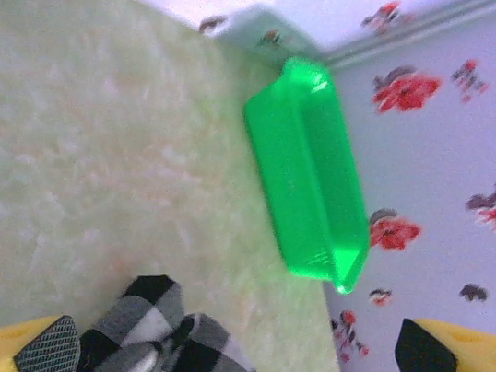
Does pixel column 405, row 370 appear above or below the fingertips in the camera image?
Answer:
Pixel column 405, row 370 appears below the fingertips in the camera image.
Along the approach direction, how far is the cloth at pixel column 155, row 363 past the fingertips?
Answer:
I'd say 10.4 cm.
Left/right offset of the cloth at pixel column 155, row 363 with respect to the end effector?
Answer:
It comes to 6.0 cm left.
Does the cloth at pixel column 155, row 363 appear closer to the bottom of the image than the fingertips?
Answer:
Yes.
